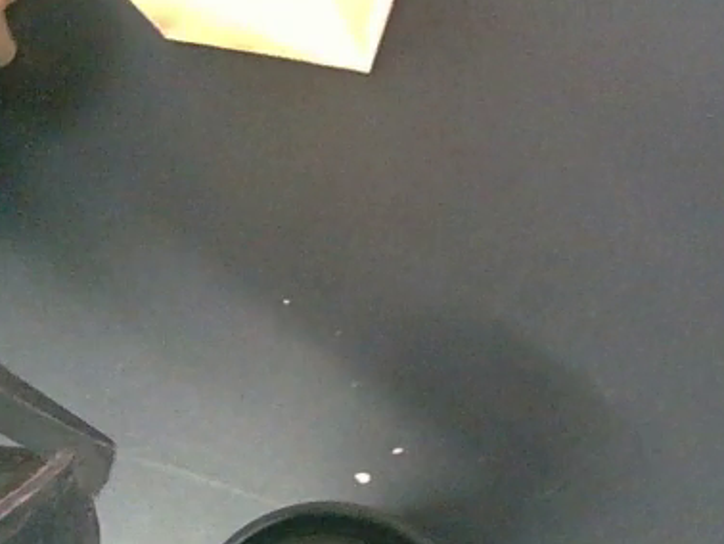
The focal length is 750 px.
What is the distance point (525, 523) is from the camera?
28.0 centimetres

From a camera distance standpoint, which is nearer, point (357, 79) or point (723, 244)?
point (723, 244)

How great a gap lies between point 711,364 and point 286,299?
17.3 centimetres

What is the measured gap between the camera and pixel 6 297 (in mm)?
363

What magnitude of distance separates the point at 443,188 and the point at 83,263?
0.561ft

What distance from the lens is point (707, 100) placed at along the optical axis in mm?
298

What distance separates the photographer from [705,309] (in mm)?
280

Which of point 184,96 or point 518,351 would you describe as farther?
point 184,96

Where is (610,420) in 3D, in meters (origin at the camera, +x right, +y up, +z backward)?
(0.094, -0.056, -0.280)

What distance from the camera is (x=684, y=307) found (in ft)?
0.927

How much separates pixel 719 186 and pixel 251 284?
199 mm

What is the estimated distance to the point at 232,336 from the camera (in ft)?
1.078

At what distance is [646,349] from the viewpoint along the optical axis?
28.3 cm

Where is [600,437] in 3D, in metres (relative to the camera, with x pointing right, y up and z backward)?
(0.090, -0.062, -0.280)

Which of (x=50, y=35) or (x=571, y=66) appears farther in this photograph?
(x=50, y=35)

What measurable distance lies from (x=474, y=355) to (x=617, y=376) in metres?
0.056

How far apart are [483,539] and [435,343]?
76 millimetres

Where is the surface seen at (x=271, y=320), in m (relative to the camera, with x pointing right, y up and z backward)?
(-0.038, -0.021, -0.326)

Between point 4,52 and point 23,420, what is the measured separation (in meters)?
0.277

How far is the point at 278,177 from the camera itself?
34.1cm

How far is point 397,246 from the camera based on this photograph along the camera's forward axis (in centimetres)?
31.8
